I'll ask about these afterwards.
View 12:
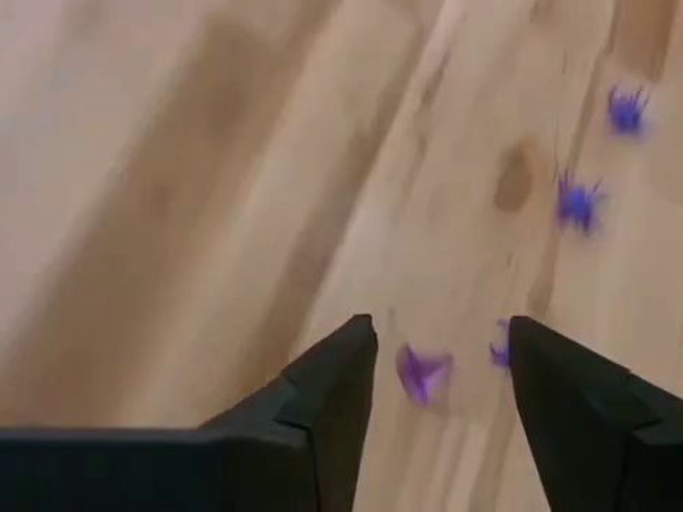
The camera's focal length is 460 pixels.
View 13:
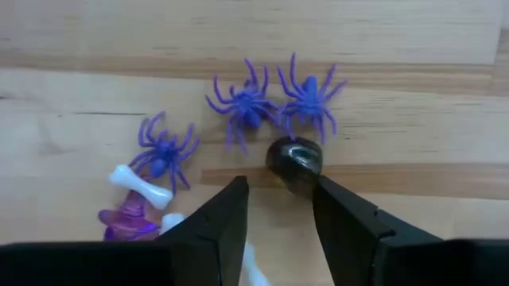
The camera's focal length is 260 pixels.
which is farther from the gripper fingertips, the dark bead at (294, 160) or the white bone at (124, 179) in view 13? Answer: The white bone.
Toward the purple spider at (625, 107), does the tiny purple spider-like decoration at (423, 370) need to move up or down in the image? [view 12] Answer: Up.
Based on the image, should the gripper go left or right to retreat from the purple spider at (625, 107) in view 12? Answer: Left.
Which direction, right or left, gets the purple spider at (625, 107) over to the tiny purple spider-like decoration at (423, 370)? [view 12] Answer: Left.
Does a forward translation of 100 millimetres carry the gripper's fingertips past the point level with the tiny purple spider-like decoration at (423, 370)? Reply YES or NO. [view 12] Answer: YES.
